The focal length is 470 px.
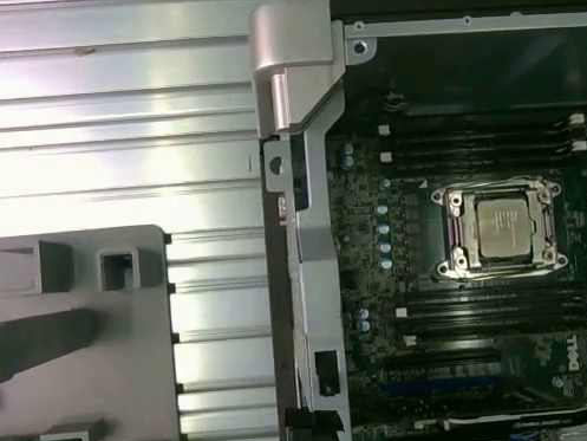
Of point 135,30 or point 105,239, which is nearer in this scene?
point 105,239

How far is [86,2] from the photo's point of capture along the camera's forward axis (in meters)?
0.39

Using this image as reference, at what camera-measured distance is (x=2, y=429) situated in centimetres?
34.3

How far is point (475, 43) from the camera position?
0.24 metres

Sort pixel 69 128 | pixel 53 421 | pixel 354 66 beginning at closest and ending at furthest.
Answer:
pixel 354 66
pixel 53 421
pixel 69 128

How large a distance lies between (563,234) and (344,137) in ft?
0.61

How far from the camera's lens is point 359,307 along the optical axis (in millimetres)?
353

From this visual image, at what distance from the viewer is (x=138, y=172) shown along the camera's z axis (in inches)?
14.81

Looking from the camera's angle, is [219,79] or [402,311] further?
[219,79]

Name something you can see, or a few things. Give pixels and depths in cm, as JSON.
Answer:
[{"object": "grey fixture plate", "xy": [136, 363], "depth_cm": 35.4}, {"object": "desk", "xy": [82, 102], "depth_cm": 38.1}]

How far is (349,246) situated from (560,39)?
0.606 ft

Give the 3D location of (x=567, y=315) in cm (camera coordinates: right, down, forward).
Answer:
(21.0, 7.3, 35.7)

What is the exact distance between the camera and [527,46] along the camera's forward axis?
249 mm

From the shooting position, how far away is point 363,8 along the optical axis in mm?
219

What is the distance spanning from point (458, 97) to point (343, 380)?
0.755ft

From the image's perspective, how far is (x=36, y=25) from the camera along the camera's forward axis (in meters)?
0.39

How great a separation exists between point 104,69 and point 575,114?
1.213 ft

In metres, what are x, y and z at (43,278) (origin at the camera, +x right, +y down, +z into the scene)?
(-0.177, 0.041, 0.323)
